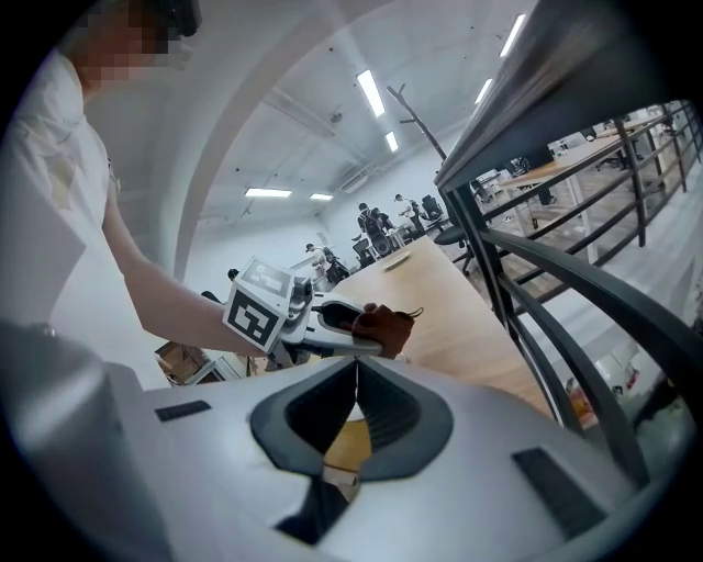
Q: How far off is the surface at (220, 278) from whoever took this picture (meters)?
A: Roughly 2.660 m.
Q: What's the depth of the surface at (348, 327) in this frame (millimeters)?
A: Roughly 228 mm.
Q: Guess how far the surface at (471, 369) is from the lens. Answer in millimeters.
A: Roughly 158 mm.
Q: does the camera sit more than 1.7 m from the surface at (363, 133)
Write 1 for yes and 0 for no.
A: 1
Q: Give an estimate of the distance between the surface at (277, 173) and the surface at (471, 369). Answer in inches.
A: Roughly 162.4 in.
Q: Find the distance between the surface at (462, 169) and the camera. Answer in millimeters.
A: Roughly 241 mm.
